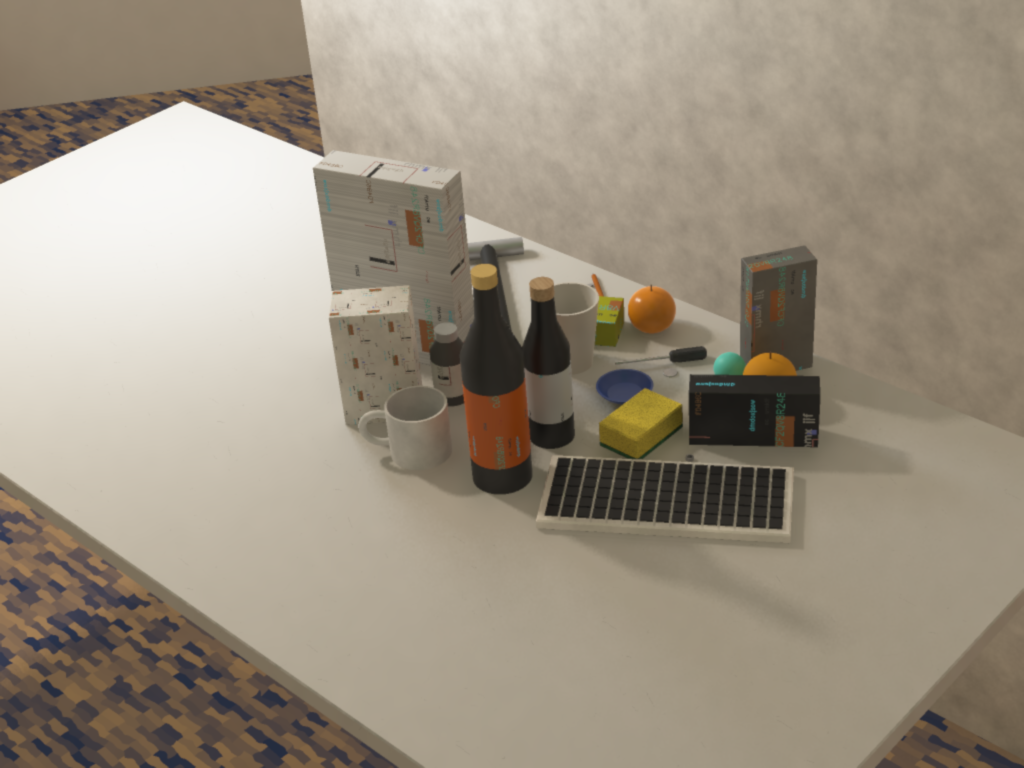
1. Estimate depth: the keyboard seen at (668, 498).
1.94 m
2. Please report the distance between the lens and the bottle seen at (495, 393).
1.91 m
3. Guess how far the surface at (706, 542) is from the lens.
1.90 m
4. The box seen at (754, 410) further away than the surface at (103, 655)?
no
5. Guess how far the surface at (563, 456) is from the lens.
2.03 m
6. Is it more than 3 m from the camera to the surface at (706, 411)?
no
